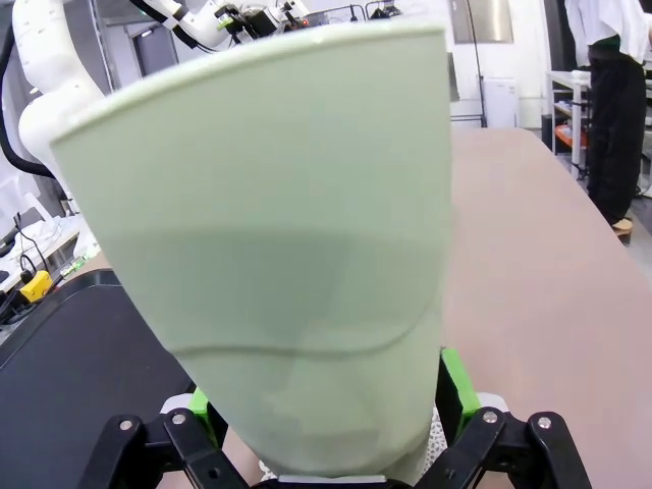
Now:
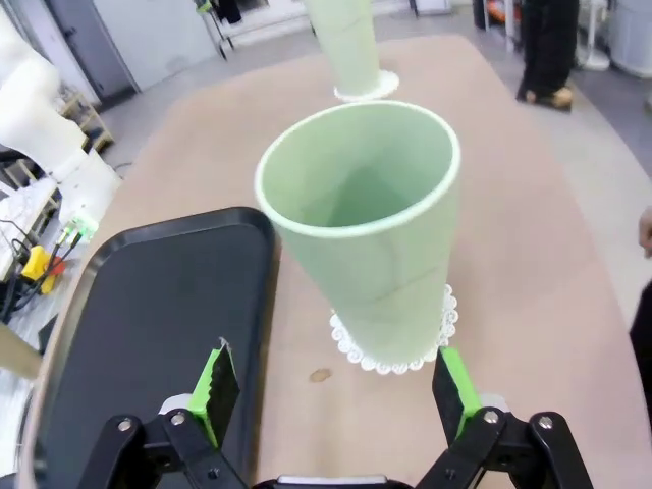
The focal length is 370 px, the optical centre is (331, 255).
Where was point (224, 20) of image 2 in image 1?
hidden
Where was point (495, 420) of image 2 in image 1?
on the gripper
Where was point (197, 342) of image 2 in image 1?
[103, 412]
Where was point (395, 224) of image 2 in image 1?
moved
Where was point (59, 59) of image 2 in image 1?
hidden
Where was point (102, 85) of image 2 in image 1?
hidden
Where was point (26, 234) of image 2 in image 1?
[45, 259]
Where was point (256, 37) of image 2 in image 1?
hidden
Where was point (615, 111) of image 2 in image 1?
out of view
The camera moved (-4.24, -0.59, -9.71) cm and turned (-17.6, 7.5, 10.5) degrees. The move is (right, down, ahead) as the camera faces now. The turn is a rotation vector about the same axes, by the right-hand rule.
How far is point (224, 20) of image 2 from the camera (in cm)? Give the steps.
Match in image 1: hidden, so can't triangulate
Estimated depth ≈ 311.1 cm
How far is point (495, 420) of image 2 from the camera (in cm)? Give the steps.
Match in image 1: it moves with the camera, so can't triangulate
Estimated depth ≈ 8.5 cm
